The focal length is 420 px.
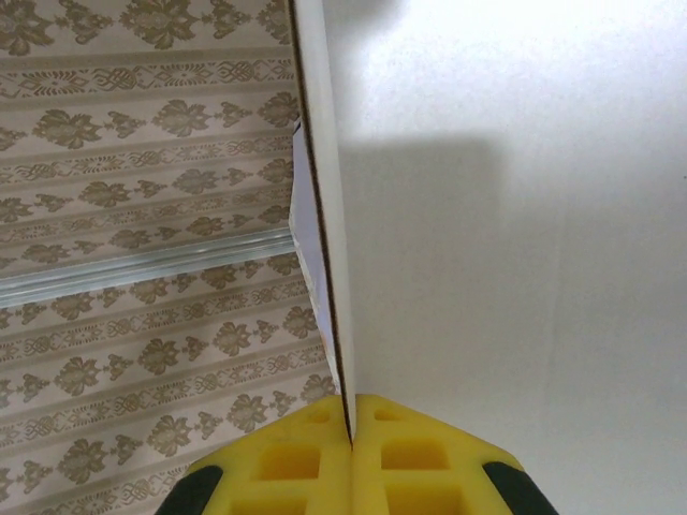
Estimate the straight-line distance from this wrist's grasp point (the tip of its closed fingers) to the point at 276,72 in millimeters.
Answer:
516

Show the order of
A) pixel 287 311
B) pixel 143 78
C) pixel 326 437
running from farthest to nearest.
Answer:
pixel 287 311 → pixel 143 78 → pixel 326 437

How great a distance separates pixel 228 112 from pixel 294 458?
0.560 m

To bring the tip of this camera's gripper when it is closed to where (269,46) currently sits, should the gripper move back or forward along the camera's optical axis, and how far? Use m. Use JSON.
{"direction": "forward", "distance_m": 0.395}

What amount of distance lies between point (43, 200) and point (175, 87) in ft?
0.931

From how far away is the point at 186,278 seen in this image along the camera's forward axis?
2.769ft

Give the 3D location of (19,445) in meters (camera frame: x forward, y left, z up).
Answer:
(0.675, 0.532, -0.307)

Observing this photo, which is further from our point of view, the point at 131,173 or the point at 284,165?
the point at 284,165

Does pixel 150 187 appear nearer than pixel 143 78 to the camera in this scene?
No

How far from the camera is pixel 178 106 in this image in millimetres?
530

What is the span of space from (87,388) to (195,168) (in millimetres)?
437

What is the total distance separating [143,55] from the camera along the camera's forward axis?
1.484 feet

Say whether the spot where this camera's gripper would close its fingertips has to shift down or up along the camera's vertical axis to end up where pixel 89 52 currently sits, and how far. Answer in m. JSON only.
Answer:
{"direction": "up", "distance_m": 0.250}

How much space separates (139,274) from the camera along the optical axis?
81.9cm

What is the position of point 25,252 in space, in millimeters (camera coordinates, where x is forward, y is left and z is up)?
(701, 544, 8)

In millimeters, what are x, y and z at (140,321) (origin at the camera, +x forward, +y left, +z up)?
(793, 393, -122)

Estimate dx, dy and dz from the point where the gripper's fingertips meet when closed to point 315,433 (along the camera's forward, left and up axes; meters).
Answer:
(-0.020, 0.007, 0.004)

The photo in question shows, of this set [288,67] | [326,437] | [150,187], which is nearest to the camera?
[326,437]

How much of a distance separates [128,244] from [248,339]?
0.286 meters

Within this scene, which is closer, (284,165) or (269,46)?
(269,46)

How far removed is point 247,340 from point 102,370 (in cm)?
25.8

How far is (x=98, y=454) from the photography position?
2.263ft

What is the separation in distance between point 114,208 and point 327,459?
71.5 cm

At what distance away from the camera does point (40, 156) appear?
1.752ft

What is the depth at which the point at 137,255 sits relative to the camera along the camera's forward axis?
0.809 meters

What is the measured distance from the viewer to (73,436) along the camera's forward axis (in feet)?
2.279

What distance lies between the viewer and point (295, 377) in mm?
802
